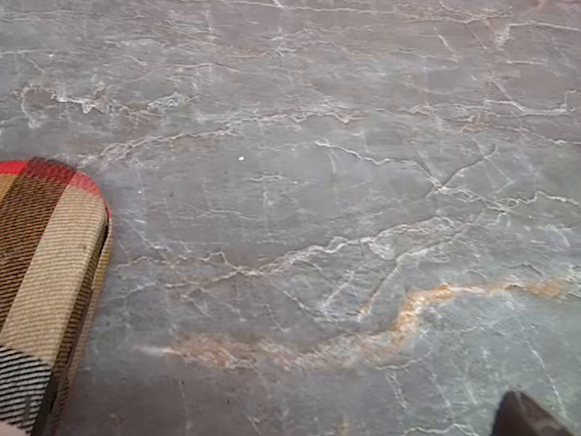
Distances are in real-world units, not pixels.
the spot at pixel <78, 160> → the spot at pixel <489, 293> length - 0.176 m.
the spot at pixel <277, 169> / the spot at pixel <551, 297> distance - 0.118 m.
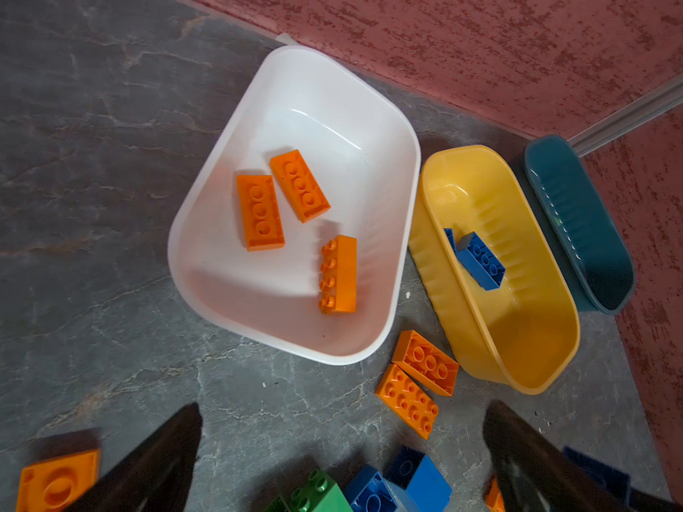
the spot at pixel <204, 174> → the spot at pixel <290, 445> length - 0.200 m.
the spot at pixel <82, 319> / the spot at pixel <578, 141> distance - 0.839 m.
